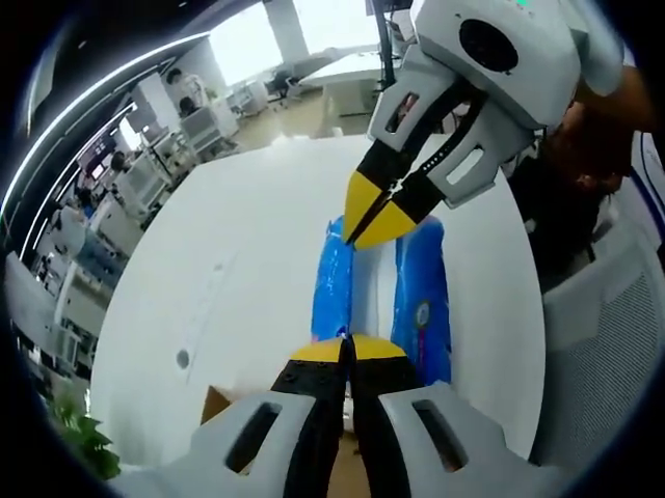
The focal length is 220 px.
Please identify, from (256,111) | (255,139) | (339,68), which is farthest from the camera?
(256,111)

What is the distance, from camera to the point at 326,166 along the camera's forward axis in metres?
0.538

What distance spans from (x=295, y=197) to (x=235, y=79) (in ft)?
17.880

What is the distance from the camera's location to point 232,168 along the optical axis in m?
0.688

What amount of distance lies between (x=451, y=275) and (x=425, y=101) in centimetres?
27.2

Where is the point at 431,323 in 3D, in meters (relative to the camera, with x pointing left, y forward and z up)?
(-0.056, 0.123, -0.052)

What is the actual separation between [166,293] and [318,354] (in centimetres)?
53.4

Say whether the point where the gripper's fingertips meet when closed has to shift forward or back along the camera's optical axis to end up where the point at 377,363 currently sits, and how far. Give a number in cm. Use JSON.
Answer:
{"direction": "back", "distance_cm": 4.7}

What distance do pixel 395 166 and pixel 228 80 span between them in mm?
5910

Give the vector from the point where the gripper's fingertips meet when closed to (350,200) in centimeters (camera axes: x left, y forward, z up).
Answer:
(-0.8, 0.4, 7.4)

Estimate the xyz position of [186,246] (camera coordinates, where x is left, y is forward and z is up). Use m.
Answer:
(0.419, 0.487, -0.015)

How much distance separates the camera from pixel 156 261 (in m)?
0.489

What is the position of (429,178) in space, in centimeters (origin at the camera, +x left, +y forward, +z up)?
(-4.5, 10.4, 3.2)

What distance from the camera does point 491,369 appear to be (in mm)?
202

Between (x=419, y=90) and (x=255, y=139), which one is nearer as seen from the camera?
(x=419, y=90)

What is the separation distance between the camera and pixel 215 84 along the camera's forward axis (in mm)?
3686

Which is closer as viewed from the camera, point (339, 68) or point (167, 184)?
point (339, 68)

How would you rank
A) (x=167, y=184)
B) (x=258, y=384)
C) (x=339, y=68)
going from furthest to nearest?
(x=167, y=184) → (x=339, y=68) → (x=258, y=384)

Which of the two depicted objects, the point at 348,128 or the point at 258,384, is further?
the point at 348,128

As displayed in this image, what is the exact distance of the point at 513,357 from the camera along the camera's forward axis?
0.199 m

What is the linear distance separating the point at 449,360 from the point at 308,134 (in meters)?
2.696

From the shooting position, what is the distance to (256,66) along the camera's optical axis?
135.88 inches

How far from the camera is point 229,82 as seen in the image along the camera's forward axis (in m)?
3.739

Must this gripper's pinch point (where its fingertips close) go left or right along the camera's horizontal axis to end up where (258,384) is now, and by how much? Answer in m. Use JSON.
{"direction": "left", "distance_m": 0.121}

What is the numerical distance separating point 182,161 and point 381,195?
3959 millimetres

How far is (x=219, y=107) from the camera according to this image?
2.872 m

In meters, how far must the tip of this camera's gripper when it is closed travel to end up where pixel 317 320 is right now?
0.017
